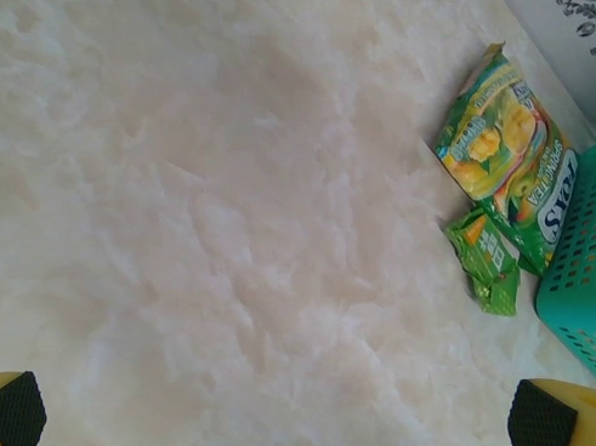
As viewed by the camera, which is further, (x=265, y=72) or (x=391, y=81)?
(x=391, y=81)

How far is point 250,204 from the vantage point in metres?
0.274

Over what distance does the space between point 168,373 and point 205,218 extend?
0.082 m

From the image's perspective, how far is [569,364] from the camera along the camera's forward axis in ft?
1.345

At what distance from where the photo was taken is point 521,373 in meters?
0.373

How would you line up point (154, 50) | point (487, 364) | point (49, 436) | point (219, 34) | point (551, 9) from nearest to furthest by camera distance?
1. point (49, 436)
2. point (154, 50)
3. point (219, 34)
4. point (487, 364)
5. point (551, 9)

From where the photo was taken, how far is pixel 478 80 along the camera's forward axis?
1.251ft

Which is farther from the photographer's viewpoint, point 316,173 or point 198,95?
point 316,173

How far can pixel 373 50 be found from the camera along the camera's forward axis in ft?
1.165

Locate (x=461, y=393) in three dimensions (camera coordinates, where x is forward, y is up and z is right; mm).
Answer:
(336, -118, 113)

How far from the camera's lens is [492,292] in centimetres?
34.5

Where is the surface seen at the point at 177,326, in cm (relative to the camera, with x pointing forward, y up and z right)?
(23.8, -5.2, -6.1)

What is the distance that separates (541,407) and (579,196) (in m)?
0.407

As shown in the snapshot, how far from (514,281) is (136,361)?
0.277m

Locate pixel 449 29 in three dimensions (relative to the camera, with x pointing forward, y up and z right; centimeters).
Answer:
(41.1, 16.4, 12.8)

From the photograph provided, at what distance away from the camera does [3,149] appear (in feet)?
0.689

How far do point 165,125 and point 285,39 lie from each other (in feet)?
0.357

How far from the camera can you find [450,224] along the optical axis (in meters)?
0.351

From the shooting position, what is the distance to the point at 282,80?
11.97 inches

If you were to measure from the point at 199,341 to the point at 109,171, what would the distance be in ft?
0.320

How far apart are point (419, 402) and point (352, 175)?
155 millimetres

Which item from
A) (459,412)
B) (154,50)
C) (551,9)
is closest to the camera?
(154,50)

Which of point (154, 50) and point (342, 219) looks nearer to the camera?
point (154, 50)
